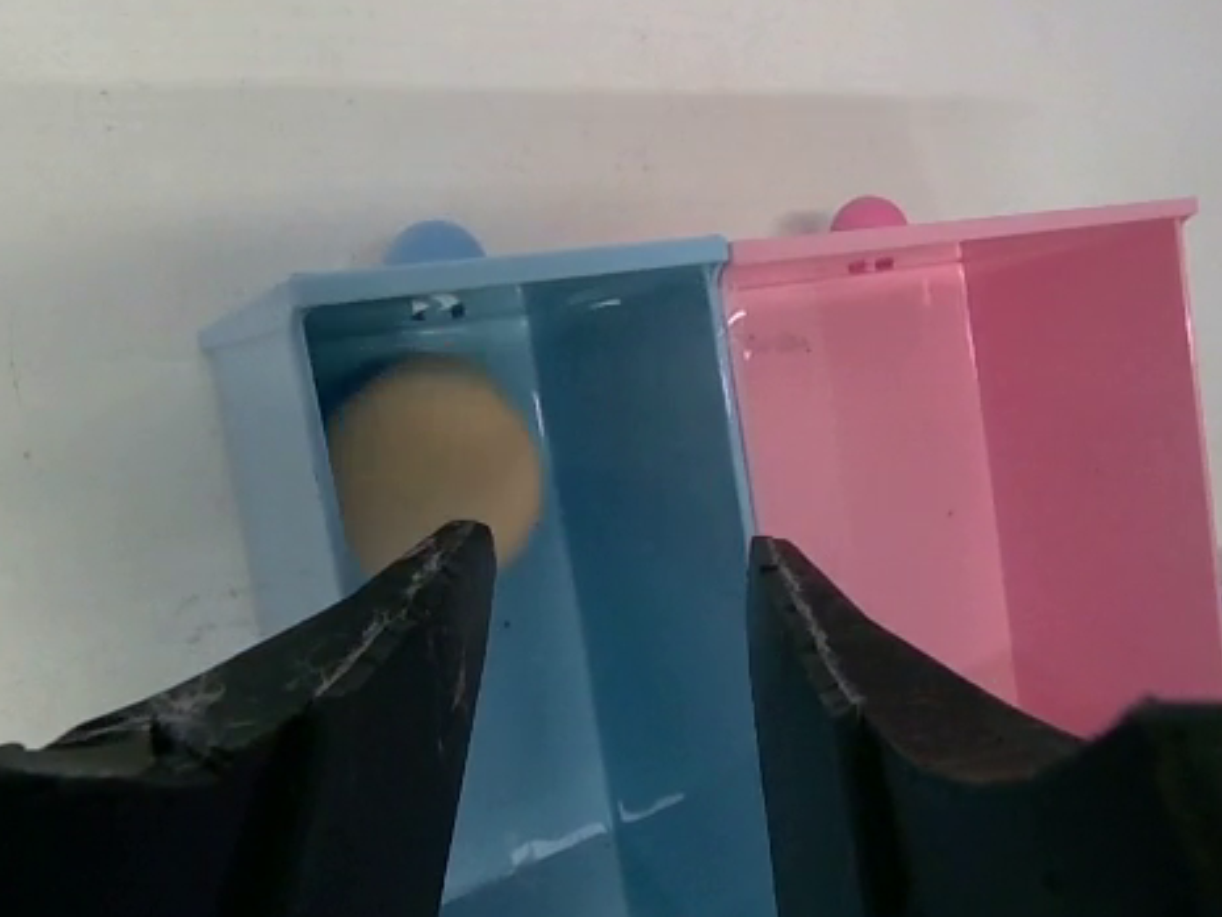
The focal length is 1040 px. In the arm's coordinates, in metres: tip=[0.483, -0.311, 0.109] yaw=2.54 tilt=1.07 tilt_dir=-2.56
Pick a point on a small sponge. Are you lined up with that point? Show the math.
Small sponge: at (429, 445)
Where the gripper would land, going straight down: (396, 539)
Offset right in the image ≈ -0.007 m (measured parallel to the ground, though from here the point appears right of the landing spot)
Offset up in the image ≈ 0.018 m
Image right, in the arm's axes = (cos(yaw), sin(yaw)) = (cos(2.54), sin(2.54)) = (-0.824, 0.566)
Image up, in the arm's axes = (-sin(yaw), cos(yaw)) = (-0.566, -0.824)
Move = offset right × image right + offset up × image up = -0.007 × (-0.824, 0.566) + 0.018 × (-0.566, -0.824) = (-0.004, -0.019) m
New position = tip + move = (0.483, -0.311) + (-0.004, -0.019) = (0.479, -0.330) m
Distance to move = √((-0.004)² + (-0.019)²) = 0.019 m
Lined up (within 0.02 m)? 0.019 < 0.02, so yes
